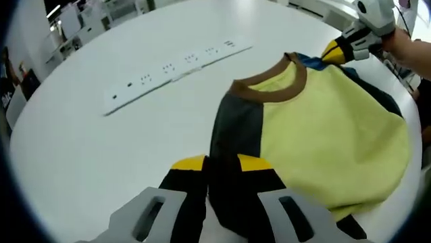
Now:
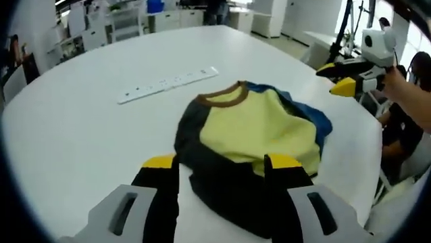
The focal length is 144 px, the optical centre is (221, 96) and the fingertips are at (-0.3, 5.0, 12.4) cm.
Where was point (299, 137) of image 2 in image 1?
[397, 143]
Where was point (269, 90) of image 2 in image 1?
[332, 66]
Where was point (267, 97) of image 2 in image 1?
[337, 77]
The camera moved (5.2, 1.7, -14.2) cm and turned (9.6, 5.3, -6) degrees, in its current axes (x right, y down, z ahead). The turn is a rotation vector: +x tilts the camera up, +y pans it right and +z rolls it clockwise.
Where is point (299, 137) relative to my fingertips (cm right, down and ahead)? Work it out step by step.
In image 1: (397, 143)
Lens distortion: too large to triangulate
Depth by eye ≈ 20.1 cm
Right of the camera ≈ 12.7 cm
Down from the camera ≈ 6.6 cm
From the fingertips = (right, down, depth) − fingertips = (12.7, 6.6, 20.1) − (-0.3, 5.0, 12.4) = (13.0, 1.6, 7.7) cm
Between the fingers? no
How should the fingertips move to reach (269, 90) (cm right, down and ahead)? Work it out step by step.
In image 1: (332, 66)
Lens distortion: too large to triangulate
Depth by eye ≈ 34.5 cm
Right of the camera ≈ 12.2 cm
Down from the camera ≈ -1.4 cm
From the fingertips = (right, down, depth) − fingertips = (12.2, -1.4, 34.5) − (-0.3, 5.0, 12.4) = (12.5, -6.4, 22.1) cm
Between the fingers? no
